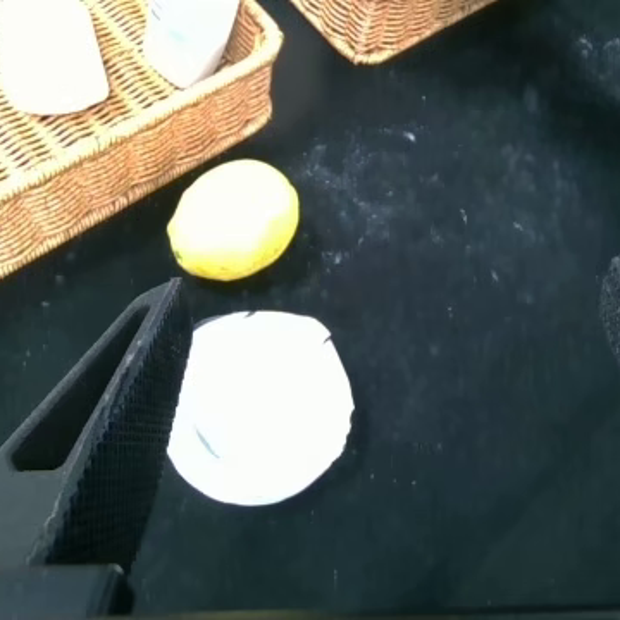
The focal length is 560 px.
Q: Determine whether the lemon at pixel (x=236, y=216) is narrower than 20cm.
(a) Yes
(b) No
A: (a) Yes
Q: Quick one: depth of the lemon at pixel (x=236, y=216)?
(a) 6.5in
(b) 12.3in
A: (b) 12.3in
